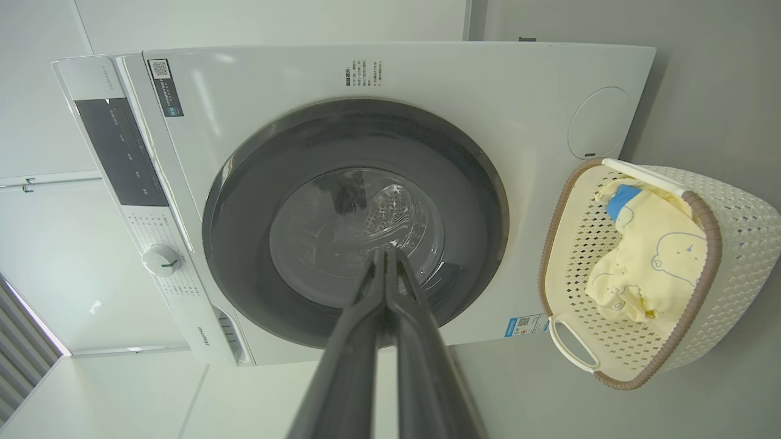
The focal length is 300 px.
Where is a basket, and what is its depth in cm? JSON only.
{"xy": [633, 352], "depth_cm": 42.4}
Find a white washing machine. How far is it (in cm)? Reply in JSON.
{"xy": [291, 157], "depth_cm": 39.0}
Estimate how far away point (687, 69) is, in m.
0.397
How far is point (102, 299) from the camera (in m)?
1.001
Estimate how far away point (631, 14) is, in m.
0.475
